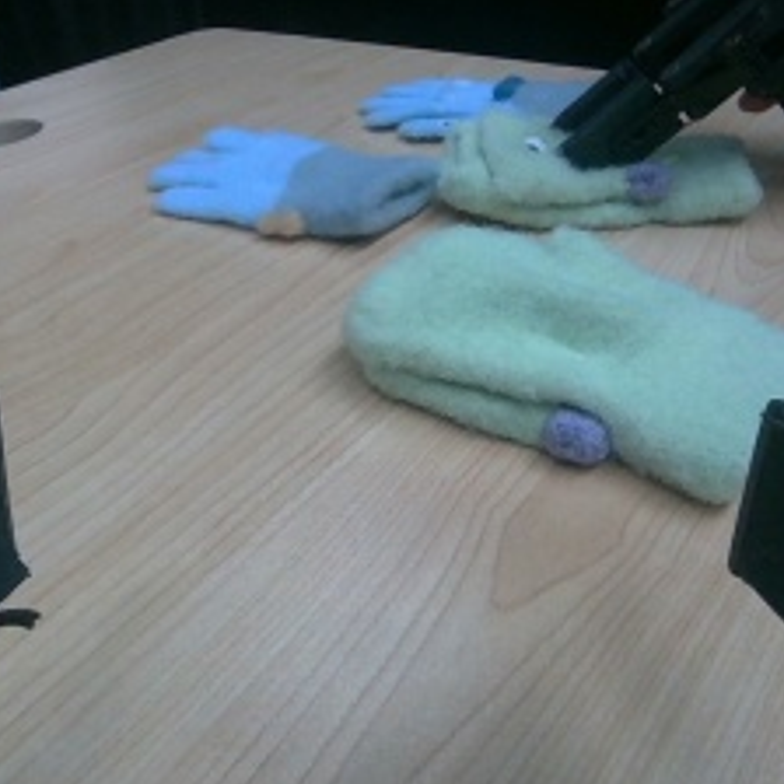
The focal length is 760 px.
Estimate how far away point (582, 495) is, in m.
0.176
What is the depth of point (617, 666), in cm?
14.0
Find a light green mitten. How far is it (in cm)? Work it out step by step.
Location: (509, 180)
Edges: (446, 160), (762, 198)
Size in the image = sqrt((762 - 446)**2 + (198 - 160)**2) = 318 px
Real size ~ 11.4 cm
Distance from the camera = focal length * real size / size in the image = 760 * 11.4 / 318 = 27.2 cm
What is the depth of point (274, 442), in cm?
19.9
